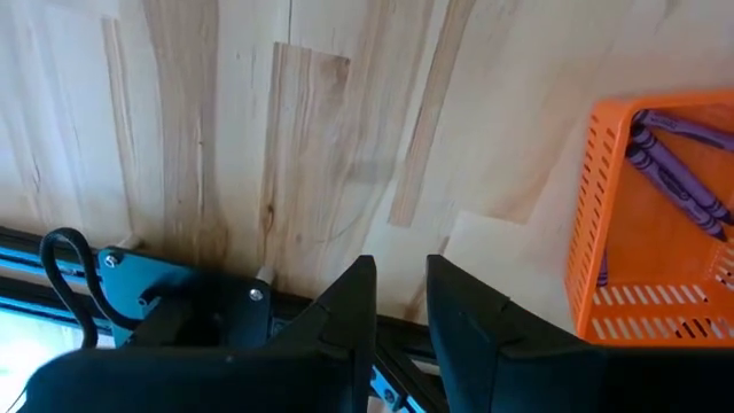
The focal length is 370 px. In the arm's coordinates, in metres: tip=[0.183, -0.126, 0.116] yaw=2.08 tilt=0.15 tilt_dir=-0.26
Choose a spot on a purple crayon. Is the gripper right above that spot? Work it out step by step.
Purple crayon: at (646, 165)
Spot straight below the gripper: (409, 146)
Error right in the picture ≈ 0.135 m
Error up in the picture ≈ -0.004 m
Picture right, in the arm's axes = (cos(yaw), sin(yaw)) = (cos(2.08), sin(2.08)) = (-0.487, 0.873)
Picture up, in the arm's axes = (-sin(yaw), cos(yaw)) = (-0.873, -0.487)
Move = error right · picture right + error up · picture up = 0.135 · (-0.487, 0.873) + (-0.004) · (-0.873, -0.487) = (-0.062, 0.120) m
New position = tip + move = (0.183, -0.126) + (-0.062, 0.120) = (0.121, -0.006) m
Distance to move = √((-0.062)² + 0.120²) = 0.135 m
Lined up (within 0.02 m)? 0.135 ≥ 0.02, so no
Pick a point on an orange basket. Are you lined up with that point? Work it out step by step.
Orange basket: at (663, 303)
Spot straight below the gripper: (409, 146)
Error right in the picture ≈ 0.170 m
Error up in the picture ≈ -0.096 m
Picture right, in the arm's axes = (cos(yaw), sin(yaw)) = (cos(2.08), sin(2.08)) = (-0.487, 0.873)
Picture up, in the arm's axes = (-sin(yaw), cos(yaw)) = (-0.873, -0.487)
Move = error right · picture right + error up · picture up = 0.170 · (-0.487, 0.873) + (-0.096) · (-0.873, -0.487) = (0.001, 0.195) m
New position = tip + move = (0.183, -0.126) + (0.001, 0.195) = (0.184, 0.069) m
Distance to move = √(0.001² + 0.195²) = 0.195 m
Lined up (within 0.02 m)? 0.195 ≥ 0.02, so no
